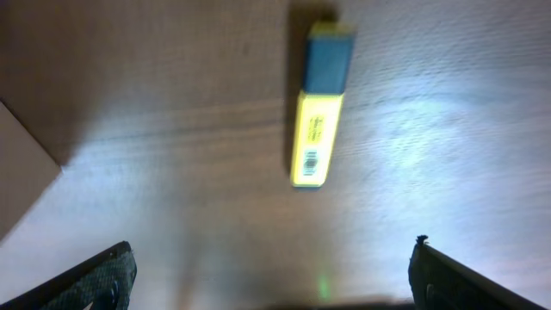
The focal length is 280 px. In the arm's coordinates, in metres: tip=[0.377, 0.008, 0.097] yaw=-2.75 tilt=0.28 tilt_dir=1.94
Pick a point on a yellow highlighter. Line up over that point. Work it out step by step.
Yellow highlighter: at (331, 35)
Spot straight below the gripper: (275, 97)
Error right in the image: about 0.028 m
Error up in the image: about 0.044 m
Image right, in the arm's axes = (cos(yaw), sin(yaw)) = (cos(-2.75), sin(-2.75)) = (-0.924, -0.382)
Image up, in the arm's axes = (-sin(yaw), cos(yaw)) = (0.382, -0.924)
Move = error right * image right + error up * image up = 0.028 * (-0.924, -0.382) + 0.044 * (0.382, -0.924) = (-0.009, -0.051) m
Goal = tip + move = (0.377, 0.008) + (-0.009, -0.051) = (0.368, -0.043) m
Length of the move = sqrt((-0.009)^2 + (-0.051)^2) = 0.052 m
Lined up already (within 0.02 m)? 0.052 >= 0.02, so no
